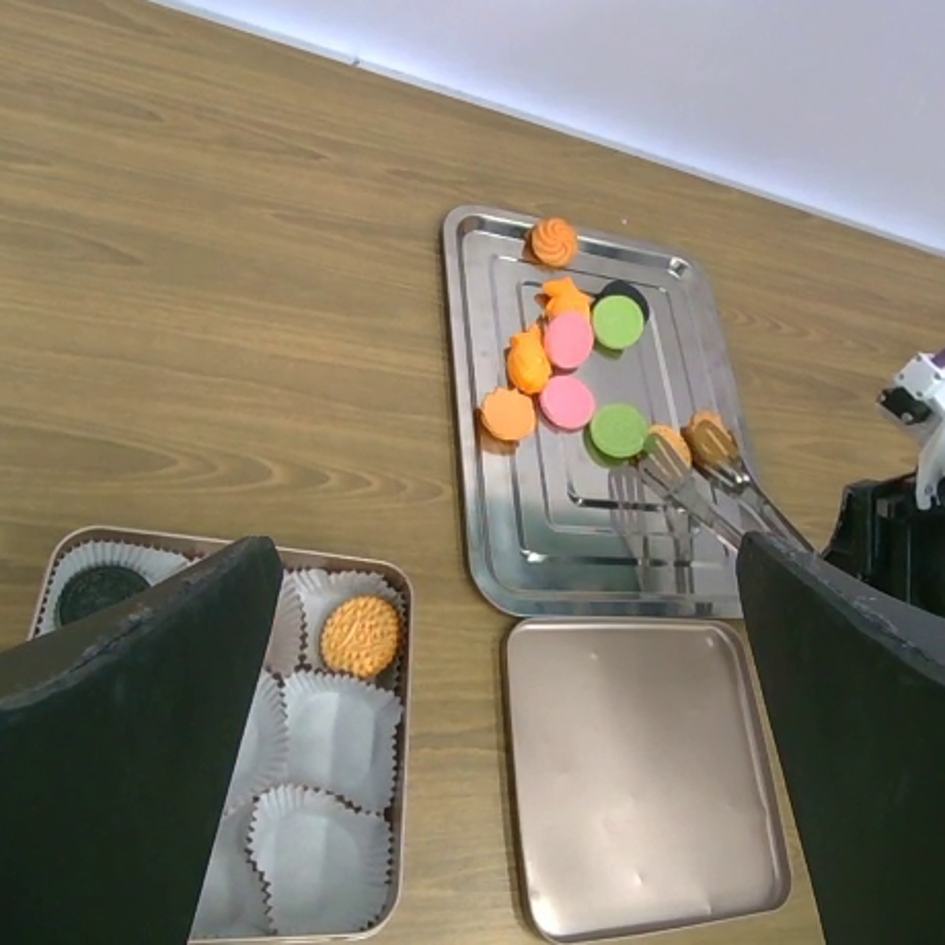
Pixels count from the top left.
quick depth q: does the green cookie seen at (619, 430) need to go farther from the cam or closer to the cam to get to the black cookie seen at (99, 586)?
closer
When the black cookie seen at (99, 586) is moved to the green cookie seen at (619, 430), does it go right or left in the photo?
right
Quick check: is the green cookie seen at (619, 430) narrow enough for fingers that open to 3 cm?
no
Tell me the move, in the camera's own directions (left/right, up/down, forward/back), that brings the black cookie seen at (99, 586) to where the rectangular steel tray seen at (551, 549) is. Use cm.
23.7 cm to the right; 0.4 cm up; 13.8 cm forward
